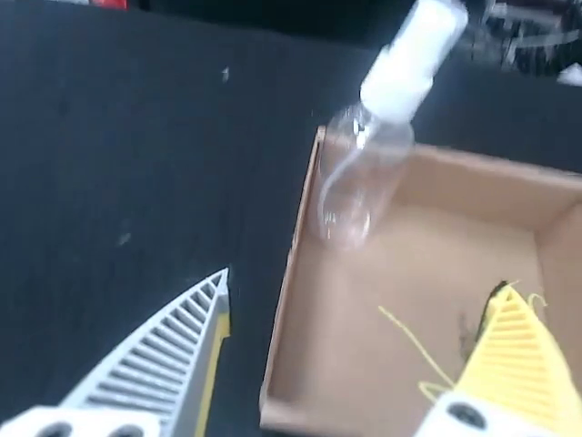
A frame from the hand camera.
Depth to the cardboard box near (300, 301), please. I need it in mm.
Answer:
About 236 millimetres.
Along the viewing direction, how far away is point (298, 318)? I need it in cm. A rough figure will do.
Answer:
About 23 centimetres.
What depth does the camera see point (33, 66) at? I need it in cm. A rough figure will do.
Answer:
About 33 centimetres.
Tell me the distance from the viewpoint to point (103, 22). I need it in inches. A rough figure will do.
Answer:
About 14 inches.
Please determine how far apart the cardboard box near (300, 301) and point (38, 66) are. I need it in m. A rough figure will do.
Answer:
About 0.28 metres.
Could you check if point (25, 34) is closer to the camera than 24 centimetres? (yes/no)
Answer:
No.
